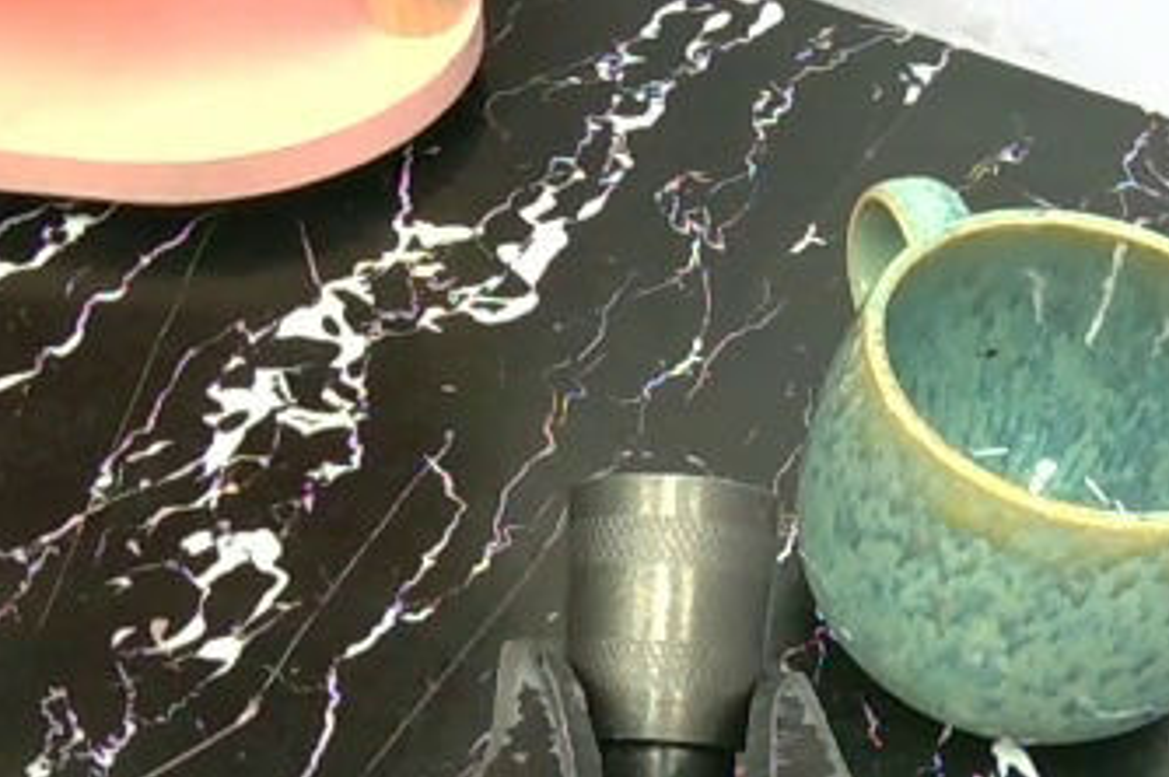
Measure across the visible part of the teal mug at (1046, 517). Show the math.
Physical size: about 11.6 cm
Endpoints: (1003, 736), (1105, 221)
Apparent size = sqrt((1105 - 1003)^2 + (736 - 221)^2) = 525 px
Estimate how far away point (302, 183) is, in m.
0.410
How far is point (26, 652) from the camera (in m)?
0.318
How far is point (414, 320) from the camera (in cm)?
39.6
